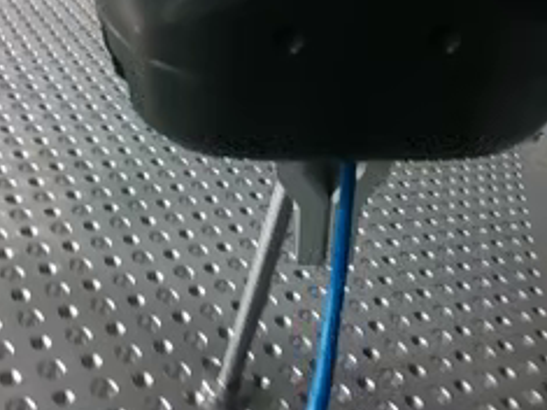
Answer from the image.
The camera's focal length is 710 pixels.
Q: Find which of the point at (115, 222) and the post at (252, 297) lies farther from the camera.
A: The point at (115, 222) is further.
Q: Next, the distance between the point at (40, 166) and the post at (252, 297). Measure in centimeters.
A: It comes to 17.8 centimeters.
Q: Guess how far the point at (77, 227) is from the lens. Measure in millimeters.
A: The point at (77, 227) sits about 327 millimeters away.
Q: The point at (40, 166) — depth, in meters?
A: It's roughly 0.364 meters from the lens.
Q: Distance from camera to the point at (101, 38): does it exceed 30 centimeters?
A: Yes.
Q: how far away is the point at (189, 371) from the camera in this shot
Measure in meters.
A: I'd estimate 0.265 meters.
